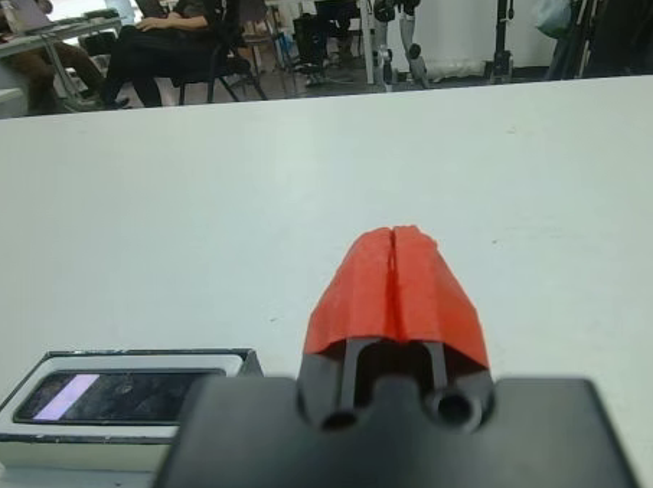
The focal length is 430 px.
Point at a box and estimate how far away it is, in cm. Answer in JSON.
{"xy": [2, 441], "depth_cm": 16.8}
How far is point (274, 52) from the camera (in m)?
3.51
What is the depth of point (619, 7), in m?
1.68
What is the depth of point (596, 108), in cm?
50.7
